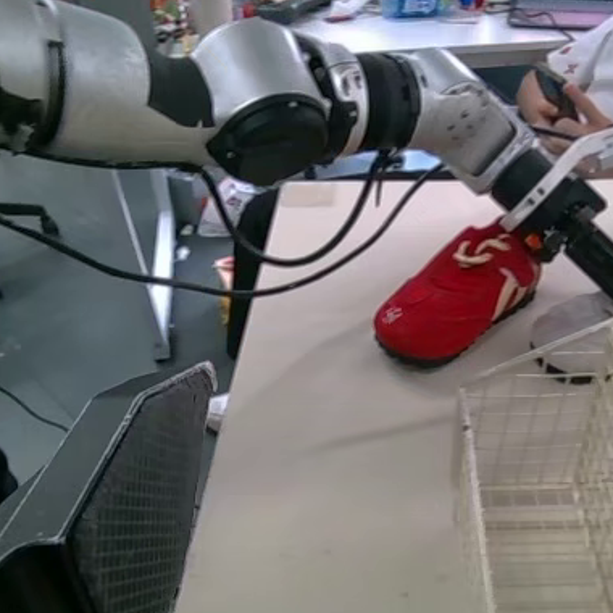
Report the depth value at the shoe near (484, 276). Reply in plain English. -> The distance between the lens and the shoe near (484, 276) is 46.2 centimetres.
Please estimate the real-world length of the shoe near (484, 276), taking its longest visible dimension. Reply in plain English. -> Lengthwise, the shoe near (484, 276) comes in at around 13.0 centimetres.
